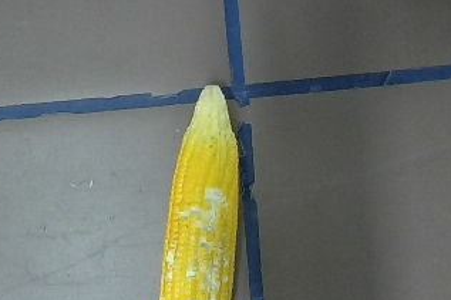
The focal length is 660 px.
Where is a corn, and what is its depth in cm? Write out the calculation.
Location: (198, 266)
Opposite edges: (169, 217), (237, 224)
Apparent size = √((237 - 169)² + (224 - 217)²) = 68 px
Real size ≈ 4.7 cm
Depth = focal length · real size / apparent size = 660 · 4.7 / 68 = 45.6 cm
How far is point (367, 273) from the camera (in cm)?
49.2
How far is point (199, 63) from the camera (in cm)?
47.1
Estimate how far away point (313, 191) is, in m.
0.483
